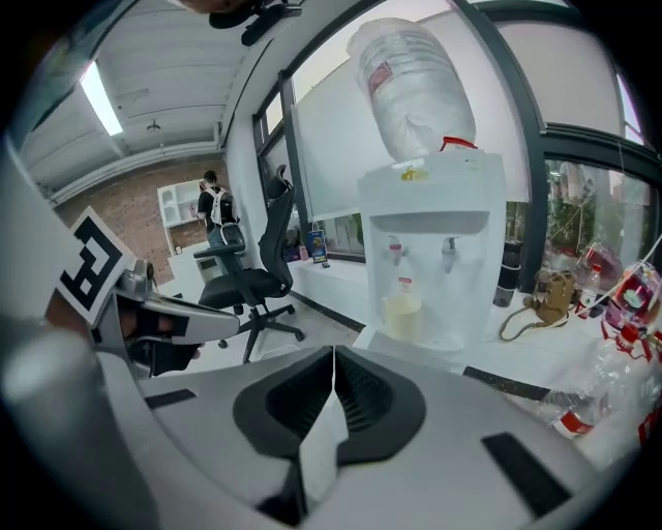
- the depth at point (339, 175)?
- The distance from the camera to point (339, 175) is 43.7 inches.
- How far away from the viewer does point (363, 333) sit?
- From where the picture was taken, point (363, 333) is about 18.2 inches away.
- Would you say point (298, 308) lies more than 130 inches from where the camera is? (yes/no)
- no
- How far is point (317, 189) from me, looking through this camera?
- Point (317, 189) lies at roughly 52.9 inches from the camera.
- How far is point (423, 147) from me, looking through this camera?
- The scene depth at point (423, 147) is 10.2 inches.
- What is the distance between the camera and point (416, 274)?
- Point (416, 274) lies at roughly 13.5 inches from the camera.
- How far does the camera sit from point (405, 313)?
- The estimated depth of point (405, 313) from the camera is 11.9 inches.
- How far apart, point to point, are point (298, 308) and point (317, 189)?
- The Euclidean distance from point (298, 308) to point (317, 189) measures 44.0 inches.
